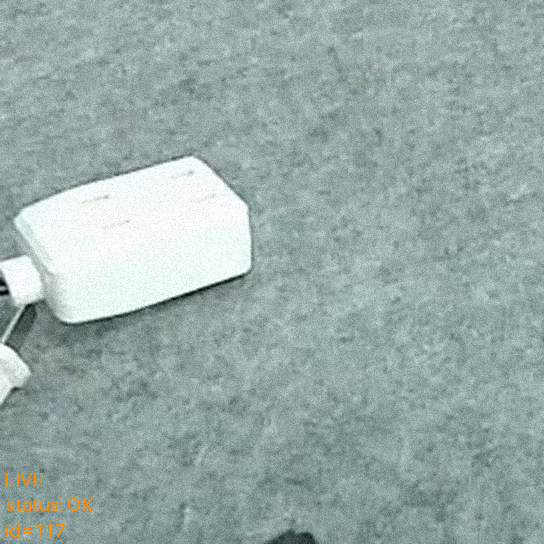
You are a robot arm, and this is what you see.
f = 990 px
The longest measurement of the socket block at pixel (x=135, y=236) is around 0.055 m.
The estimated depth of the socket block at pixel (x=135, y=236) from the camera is 0.223 m.
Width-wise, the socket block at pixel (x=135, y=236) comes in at 0.030 m.
